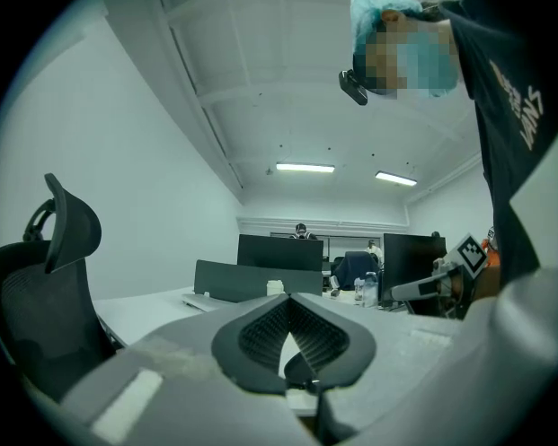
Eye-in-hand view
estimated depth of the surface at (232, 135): 2.54 m
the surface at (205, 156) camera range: 2.15 m
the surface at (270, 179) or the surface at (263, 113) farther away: the surface at (270, 179)
